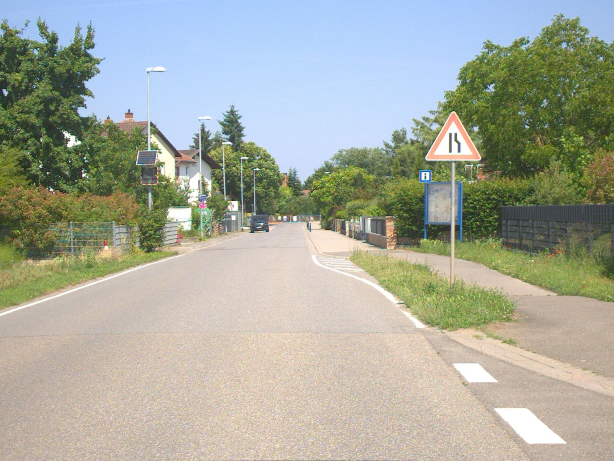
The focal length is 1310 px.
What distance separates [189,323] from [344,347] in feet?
11.5

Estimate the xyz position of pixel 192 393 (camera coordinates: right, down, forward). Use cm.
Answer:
(-96, 135, 1099)

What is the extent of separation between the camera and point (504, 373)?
490 inches

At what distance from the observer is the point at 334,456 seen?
824 cm

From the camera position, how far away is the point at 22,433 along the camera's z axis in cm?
910

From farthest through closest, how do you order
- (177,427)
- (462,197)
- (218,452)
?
(462,197)
(177,427)
(218,452)

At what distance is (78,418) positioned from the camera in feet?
31.7

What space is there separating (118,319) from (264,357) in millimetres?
5505

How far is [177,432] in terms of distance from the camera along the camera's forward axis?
9172 mm

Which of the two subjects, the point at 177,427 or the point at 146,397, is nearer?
the point at 177,427

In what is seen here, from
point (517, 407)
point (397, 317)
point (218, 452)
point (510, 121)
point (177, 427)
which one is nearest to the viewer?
point (218, 452)

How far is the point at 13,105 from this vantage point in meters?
55.9

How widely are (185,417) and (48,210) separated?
120 feet

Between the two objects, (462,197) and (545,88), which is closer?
(462,197)

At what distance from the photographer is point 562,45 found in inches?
2213

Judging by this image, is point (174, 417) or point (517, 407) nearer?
point (174, 417)

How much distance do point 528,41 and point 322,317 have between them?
38.0 metres

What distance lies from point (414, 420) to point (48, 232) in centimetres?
3711

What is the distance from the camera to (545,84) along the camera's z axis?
2251 inches

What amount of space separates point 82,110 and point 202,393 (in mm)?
46003

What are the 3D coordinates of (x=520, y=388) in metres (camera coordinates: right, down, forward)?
(1.85, 1.36, 11.40)

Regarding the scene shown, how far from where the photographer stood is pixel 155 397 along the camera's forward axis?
1080 centimetres

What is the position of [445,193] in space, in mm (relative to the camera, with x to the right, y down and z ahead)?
(4958, -1313, 47106)
